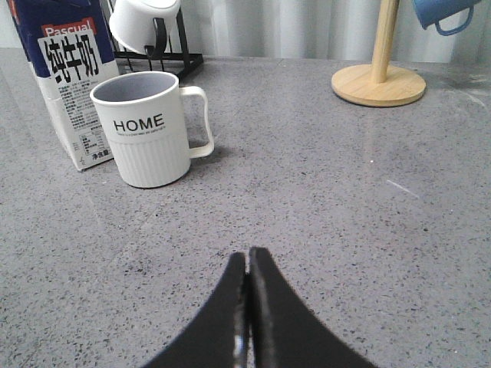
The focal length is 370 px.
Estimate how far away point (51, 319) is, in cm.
25.5
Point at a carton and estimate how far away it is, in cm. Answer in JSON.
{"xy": [70, 85], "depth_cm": 36.3}
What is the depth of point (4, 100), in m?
0.63
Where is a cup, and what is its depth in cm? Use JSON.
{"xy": [149, 130], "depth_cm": 33.5}
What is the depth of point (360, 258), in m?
0.28
